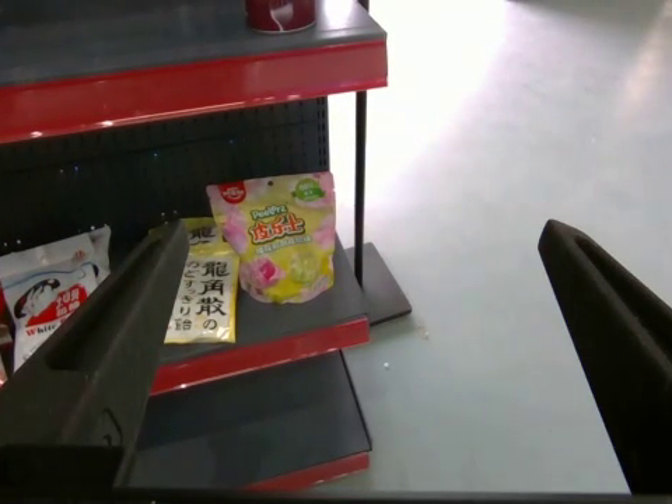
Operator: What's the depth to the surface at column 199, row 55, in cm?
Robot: I'd say 37.3 centimeters.
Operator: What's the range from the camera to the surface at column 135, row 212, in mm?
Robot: About 817 millimeters.
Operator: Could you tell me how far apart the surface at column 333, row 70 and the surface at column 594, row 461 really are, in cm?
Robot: 109.2 centimeters or so.
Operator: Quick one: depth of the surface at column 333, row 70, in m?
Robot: It's 0.403 meters away.
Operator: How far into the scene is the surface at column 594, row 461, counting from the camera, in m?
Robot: Somewhere near 1.063 meters.
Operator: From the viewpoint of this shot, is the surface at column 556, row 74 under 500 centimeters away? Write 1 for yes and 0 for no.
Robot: 1
